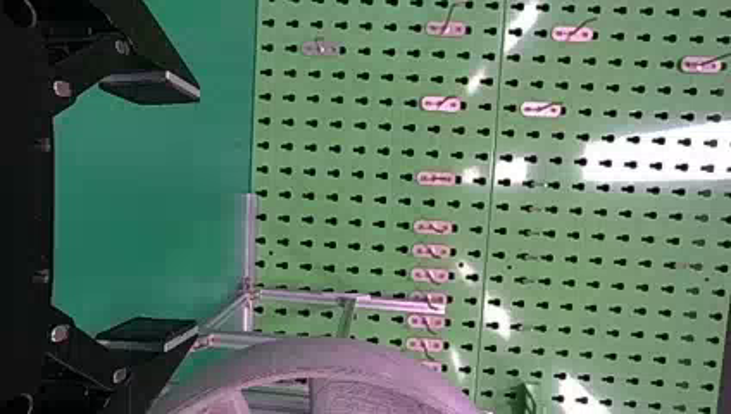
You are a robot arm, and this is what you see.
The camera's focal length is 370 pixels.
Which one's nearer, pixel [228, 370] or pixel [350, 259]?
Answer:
Pixel [228, 370].
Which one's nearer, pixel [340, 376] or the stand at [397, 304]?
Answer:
Pixel [340, 376].
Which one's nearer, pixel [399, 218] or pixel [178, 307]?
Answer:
Pixel [178, 307].
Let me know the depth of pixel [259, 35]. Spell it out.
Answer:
Seven hundred eighty-one millimetres.
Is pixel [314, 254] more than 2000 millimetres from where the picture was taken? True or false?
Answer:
False.
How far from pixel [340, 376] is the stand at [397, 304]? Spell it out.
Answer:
Five hundred ninety-two millimetres.
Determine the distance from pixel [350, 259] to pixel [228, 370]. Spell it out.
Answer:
Five hundred ninety-five millimetres.
